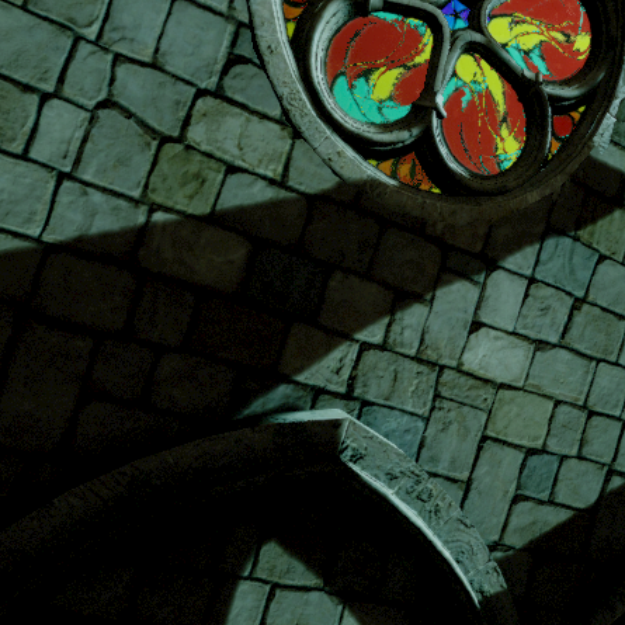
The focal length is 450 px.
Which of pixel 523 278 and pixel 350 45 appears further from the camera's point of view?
pixel 350 45

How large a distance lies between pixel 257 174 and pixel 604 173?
8.75 ft

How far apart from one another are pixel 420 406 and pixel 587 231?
6.12ft

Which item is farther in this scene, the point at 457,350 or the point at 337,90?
the point at 337,90

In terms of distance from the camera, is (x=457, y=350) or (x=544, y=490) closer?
(x=457, y=350)

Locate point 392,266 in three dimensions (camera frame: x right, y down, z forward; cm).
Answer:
(53, -32, 302)

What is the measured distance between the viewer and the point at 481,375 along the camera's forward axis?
10.9ft

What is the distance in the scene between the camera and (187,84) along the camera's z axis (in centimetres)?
251

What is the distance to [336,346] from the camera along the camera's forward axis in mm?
2971

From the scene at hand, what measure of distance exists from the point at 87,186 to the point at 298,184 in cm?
122

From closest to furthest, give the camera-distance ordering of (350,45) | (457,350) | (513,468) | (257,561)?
(257,561) → (457,350) → (513,468) → (350,45)

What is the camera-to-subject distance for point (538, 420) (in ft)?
11.6

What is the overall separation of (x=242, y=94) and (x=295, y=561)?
290 centimetres

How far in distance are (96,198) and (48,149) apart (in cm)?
35

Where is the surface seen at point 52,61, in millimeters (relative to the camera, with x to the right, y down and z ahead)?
(-1411, -1368, 2296)

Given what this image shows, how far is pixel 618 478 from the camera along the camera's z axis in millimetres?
3815

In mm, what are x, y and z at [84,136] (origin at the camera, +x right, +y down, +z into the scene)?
(-1271, -983, 2395)

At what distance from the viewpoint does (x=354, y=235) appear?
2923 millimetres

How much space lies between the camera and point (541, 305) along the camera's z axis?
343 cm

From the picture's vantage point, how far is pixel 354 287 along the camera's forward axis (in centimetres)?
297

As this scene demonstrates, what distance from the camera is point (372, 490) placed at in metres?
2.86

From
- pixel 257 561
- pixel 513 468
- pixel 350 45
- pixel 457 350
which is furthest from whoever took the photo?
pixel 350 45

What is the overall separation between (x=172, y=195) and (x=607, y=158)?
3.22m
